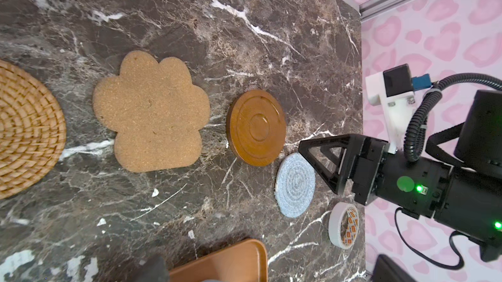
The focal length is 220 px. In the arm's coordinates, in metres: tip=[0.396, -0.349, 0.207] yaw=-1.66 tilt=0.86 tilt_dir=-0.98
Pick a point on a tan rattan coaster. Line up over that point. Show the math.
Tan rattan coaster: pixel (16, 117)
Going straight down, the gripper lands at: (146, 197)
Gap right in the image ≈ -0.096 m
Gap up in the image ≈ 0.073 m
Image right, in the arm's axes = (cos(yaw), sin(yaw)) = (cos(-1.66), sin(-1.66)) = (-0.089, -0.996)
Image up, in the arm's axes = (-sin(yaw), cos(yaw)) = (0.996, -0.089)
Move = gap right · image right + gap up · image up = -0.096 · (-0.089, -0.996) + 0.073 · (0.996, -0.089) = (0.081, 0.089) m
Target = tip + move = (0.396, -0.349) + (0.081, 0.089) = (0.477, -0.260) m
Length of the move = √(0.081² + 0.089²) = 0.120 m
Lined up to begin with (within 0.02 m)? 0.120 ≥ 0.02, so no
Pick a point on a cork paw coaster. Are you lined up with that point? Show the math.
Cork paw coaster: pixel (148, 103)
Going straight down, the gripper lands at: (146, 197)
Gap right in the image ≈ -0.002 m
Gap up in the image ≈ 0.096 m
Image right, in the arm's axes = (cos(yaw), sin(yaw)) = (cos(-1.66), sin(-1.66)) = (-0.089, -0.996)
Image up, in the arm's axes = (-sin(yaw), cos(yaw)) = (0.996, -0.089)
Move = gap right · image right + gap up · image up = -0.002 · (-0.089, -0.996) + 0.096 · (0.996, -0.089) = (0.096, -0.007) m
Target = tip + move = (0.396, -0.349) + (0.096, -0.007) = (0.492, -0.356) m
Length of the move = √(0.096² + (-0.007)²) = 0.096 m
Lined up (within 0.02 m)? 0.096 ≥ 0.02, so no
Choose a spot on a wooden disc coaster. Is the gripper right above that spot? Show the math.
Wooden disc coaster: pixel (255, 117)
Going straight down, the gripper lands at: (146, 197)
Gap right in the image ≈ 0.143 m
Gap up in the image ≈ 0.094 m
Image right, in the arm's axes = (cos(yaw), sin(yaw)) = (cos(-1.66), sin(-1.66)) = (-0.089, -0.996)
Image up, in the arm's axes = (-sin(yaw), cos(yaw)) = (0.996, -0.089)
Move = gap right · image right + gap up · image up = 0.143 · (-0.089, -0.996) + 0.094 · (0.996, -0.089) = (0.081, -0.151) m
Target = tip + move = (0.396, -0.349) + (0.081, -0.151) = (0.477, -0.500) m
Length of the move = √(0.081² + (-0.151)²) = 0.171 m
Lined up (within 0.02 m)? 0.171 ≥ 0.02, so no
